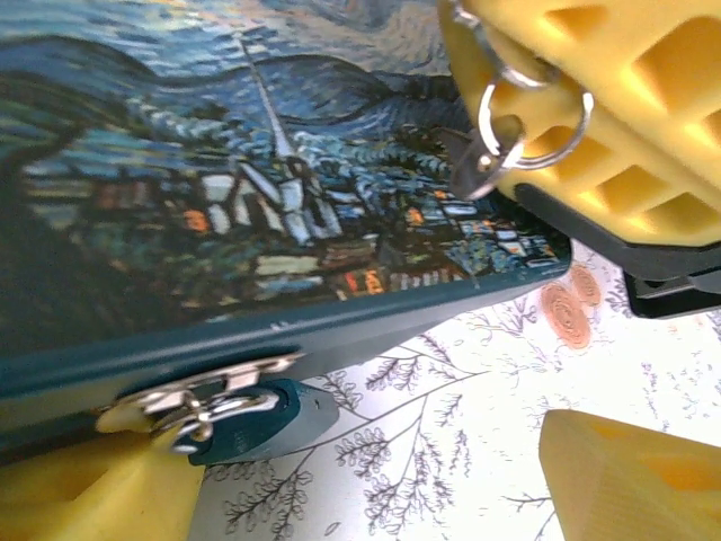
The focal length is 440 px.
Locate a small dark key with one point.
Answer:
(475, 169)

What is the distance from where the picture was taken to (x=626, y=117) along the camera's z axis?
5.7 centimetres

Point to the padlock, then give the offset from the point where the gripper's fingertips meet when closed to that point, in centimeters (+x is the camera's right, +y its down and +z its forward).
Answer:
(266, 418), offset (-2.2, -0.3, -0.2)

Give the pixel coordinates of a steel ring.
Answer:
(539,163)

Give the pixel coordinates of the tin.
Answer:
[282, 169]

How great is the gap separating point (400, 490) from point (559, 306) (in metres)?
0.15

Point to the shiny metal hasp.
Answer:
(190, 396)

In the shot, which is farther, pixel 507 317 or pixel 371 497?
pixel 507 317

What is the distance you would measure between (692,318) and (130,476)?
402 mm

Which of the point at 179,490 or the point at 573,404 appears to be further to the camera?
the point at 573,404

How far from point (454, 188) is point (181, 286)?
0.163ft

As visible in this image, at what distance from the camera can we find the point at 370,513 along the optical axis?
12.5 centimetres

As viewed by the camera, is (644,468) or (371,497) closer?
(644,468)

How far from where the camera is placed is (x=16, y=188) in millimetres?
39

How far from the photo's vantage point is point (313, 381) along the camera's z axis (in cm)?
13.3

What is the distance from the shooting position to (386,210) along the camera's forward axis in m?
0.07

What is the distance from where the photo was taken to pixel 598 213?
0.08 m

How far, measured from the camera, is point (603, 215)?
3.00 inches

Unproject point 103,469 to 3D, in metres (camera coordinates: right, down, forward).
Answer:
(-0.042, 0.032, 0.070)

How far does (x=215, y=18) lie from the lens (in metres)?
0.06

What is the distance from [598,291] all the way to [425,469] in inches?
7.31

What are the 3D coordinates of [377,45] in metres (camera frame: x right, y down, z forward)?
(0.003, -0.044, 0.086)
